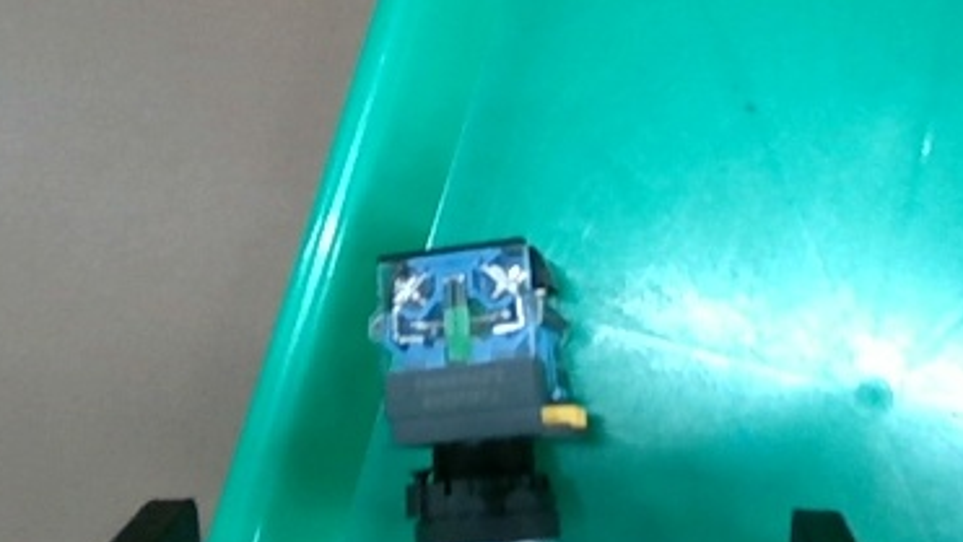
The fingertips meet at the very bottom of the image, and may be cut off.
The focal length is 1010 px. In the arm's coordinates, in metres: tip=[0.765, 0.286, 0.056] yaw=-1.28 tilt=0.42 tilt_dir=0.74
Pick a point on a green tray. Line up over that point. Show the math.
Green tray: at (416, 58)
Where the gripper would land: (549, 516)
Gap right in the picture ≈ -0.031 m
Gap up in the picture ≈ 0.099 m
Picture right, in the arm's axes = (cos(yaw), sin(yaw)) = (cos(-1.28), sin(-1.28)) = (0.287, -0.958)
Picture up, in the arm's axes = (-sin(yaw), cos(yaw)) = (0.958, 0.287)
Move = gap right × picture right + gap up × picture up = -0.031 × (0.287, -0.958) + 0.099 × (0.958, 0.287) = (0.086, 0.058) m
Goal = tip + move = (0.765, 0.286) + (0.086, 0.058) = (0.851, 0.344) m
Distance to move = √(0.086² + 0.058²) = 0.104 m
Lined up before moving (within 0.02 m)? 0.104 ≥ 0.02, so no
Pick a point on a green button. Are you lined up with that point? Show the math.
Green button: at (471, 411)
Where the gripper would land: (549, 516)
Gap right in the picture ≈ -0.014 m
Gap up in the picture ≈ 0.020 m
Picture right, in the arm's axes = (cos(yaw), sin(yaw)) = (cos(-1.28), sin(-1.28)) = (0.287, -0.958)
Picture up, in the arm's axes = (-sin(yaw), cos(yaw)) = (0.958, 0.287)
Move = gap right × picture right + gap up × picture up = -0.014 × (0.287, -0.958) + 0.020 × (0.958, 0.287) = (0.015, 0.019) m
Goal = tip + move = (0.765, 0.286) + (0.015, 0.019) = (0.780, 0.305) m
Distance to move = √(0.015² + 0.019²) = 0.024 m
Lined up (within 0.02 m)? 0.024 ≥ 0.02, so no
